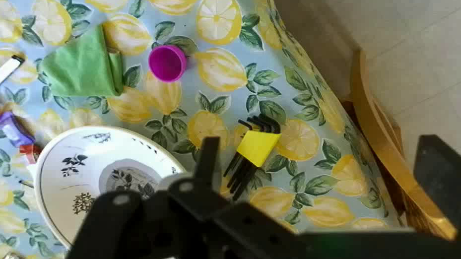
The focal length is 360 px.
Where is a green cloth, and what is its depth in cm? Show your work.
Location: (81, 68)
Opposite edges: (67, 43), (100, 95)
Size in pixels = sqrt((100 - 67)**2 + (95 - 43)**2) = 62 px
Actual size ~ 10.3 cm
Depth = focal length * actual size / size in pixels = 360 * 10.3 / 62 = 59.8 cm
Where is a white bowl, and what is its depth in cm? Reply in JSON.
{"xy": [98, 160], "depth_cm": 68.9}
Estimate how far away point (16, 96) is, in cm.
69.0
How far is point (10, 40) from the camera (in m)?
0.65
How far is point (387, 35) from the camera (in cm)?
125.9
